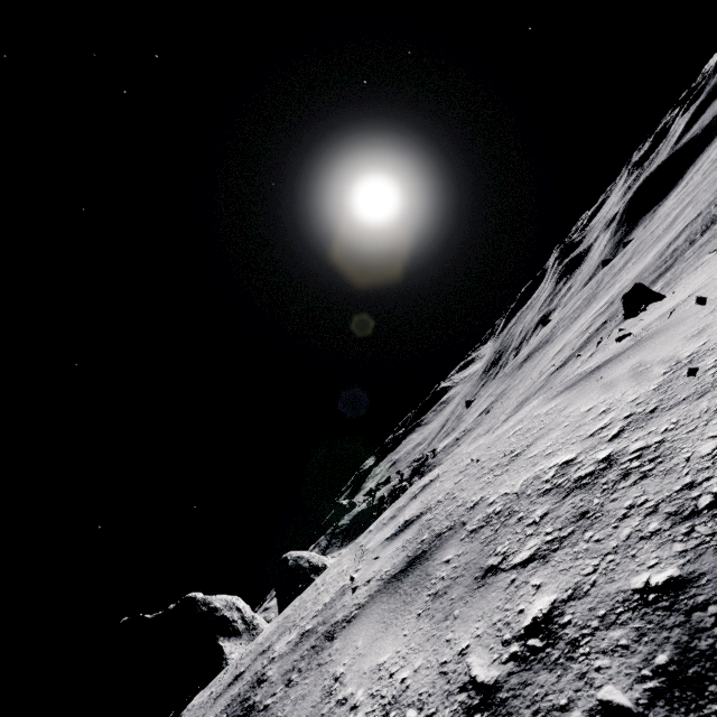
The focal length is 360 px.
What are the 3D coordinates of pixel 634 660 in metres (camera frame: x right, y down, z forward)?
(0.61, 0.67, 0.79)

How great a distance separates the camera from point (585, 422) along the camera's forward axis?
2.31m

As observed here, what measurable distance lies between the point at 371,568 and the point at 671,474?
8.70ft

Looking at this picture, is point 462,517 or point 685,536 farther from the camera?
point 462,517

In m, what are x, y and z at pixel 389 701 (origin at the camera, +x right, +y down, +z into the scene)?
(0.12, 1.29, 1.35)

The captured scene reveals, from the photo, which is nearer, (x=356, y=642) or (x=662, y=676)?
(x=662, y=676)

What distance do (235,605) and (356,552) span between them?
574 cm

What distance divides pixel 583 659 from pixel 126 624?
10.0m

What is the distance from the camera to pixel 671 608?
826 mm

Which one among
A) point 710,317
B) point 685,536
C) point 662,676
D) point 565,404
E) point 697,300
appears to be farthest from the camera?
point 565,404

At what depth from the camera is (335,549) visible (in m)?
36.7

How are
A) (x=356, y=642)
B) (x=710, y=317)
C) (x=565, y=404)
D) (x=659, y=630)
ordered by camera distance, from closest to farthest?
(x=659, y=630) < (x=356, y=642) < (x=710, y=317) < (x=565, y=404)

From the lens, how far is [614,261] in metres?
39.4

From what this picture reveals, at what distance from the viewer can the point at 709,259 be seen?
13414 millimetres

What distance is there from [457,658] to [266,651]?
3318 millimetres

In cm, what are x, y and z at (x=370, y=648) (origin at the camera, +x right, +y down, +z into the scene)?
(6, 151, 186)

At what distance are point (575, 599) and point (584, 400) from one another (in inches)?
83.0

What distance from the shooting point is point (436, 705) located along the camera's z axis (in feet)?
3.76

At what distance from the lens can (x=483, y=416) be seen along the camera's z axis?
39.1m

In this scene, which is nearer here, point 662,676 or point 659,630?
point 662,676

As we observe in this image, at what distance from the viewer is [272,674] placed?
278cm

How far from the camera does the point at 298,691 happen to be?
2.11m

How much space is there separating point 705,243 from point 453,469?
19680mm
